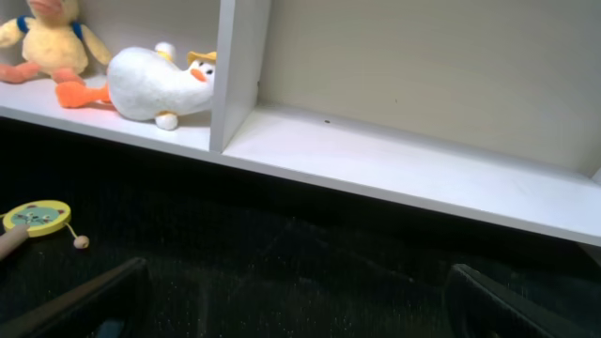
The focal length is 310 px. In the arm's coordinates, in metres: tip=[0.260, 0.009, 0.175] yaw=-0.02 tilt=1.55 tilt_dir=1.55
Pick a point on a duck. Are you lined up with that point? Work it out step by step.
Duck: at (155, 92)
Where the gripper would land, going straight down: below the picture
Gap right in the picture ~ -0.147 m
Gap up in the picture ~ 0.230 m
Picture right, in the arm's axes = (cos(yaw), sin(yaw)) = (cos(-0.02), sin(-0.02)) = (1.000, -0.020)
Picture up, in the arm's axes = (-sin(yaw), cos(yaw)) = (0.020, 1.000)
Move = gap right * picture right + gap up * picture up = -0.147 * (1.000, -0.020) + 0.230 * (0.020, 1.000) = (-0.142, 0.233) m
Target = tip + move = (0.260, 0.009) + (-0.142, 0.233) = (0.118, 0.242) m
Length of the move = sqrt((-0.142)**2 + 0.233**2) = 0.273 m
Lined up (within 0.02 m)? 0.273 >= 0.02, so no
